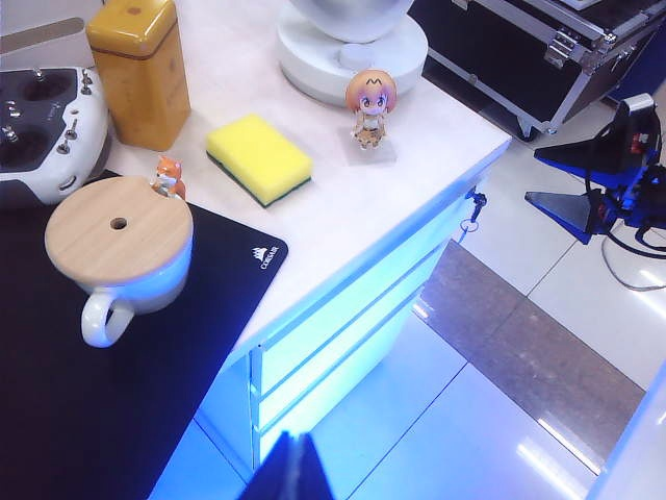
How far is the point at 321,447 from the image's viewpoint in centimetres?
108.6

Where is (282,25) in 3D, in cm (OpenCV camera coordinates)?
(-7.7, -29.1, 61.2)

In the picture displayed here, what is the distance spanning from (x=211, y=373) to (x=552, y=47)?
5.234 ft

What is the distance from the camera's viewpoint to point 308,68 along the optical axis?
1.910 feet

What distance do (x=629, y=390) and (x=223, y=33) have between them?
52.00 inches

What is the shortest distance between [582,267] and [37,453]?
5.067ft

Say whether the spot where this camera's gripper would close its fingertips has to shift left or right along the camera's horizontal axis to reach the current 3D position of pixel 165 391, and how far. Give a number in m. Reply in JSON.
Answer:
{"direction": "left", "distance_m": 0.130}

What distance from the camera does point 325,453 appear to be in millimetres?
1080

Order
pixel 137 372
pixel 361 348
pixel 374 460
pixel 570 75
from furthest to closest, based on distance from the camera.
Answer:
pixel 570 75, pixel 374 460, pixel 361 348, pixel 137 372

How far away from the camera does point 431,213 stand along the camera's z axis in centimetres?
58.1

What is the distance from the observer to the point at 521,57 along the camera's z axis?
164.1 cm

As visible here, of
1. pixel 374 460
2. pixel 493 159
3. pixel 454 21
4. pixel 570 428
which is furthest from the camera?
pixel 454 21

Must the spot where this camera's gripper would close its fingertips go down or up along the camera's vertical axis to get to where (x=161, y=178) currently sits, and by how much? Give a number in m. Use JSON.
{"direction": "up", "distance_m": 0.097}

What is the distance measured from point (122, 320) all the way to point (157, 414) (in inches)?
3.08

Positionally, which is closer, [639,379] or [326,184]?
[326,184]

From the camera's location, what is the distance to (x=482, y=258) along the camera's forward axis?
148.0 cm

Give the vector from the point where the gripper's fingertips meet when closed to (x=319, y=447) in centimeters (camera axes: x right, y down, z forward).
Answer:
(-4.1, 41.1, 99.1)

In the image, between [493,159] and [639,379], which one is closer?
[493,159]

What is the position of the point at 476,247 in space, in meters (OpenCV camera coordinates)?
(0.427, -0.013, 1.506)

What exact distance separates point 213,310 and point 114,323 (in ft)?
0.27

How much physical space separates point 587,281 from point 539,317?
0.24 metres

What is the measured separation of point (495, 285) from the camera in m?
1.43

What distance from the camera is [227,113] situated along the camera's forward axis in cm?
57.8

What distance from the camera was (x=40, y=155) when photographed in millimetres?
425

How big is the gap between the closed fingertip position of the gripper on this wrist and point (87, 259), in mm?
304

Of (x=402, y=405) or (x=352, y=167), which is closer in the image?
(x=352, y=167)

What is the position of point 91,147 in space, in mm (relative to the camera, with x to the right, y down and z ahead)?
(-239, -99, 452)
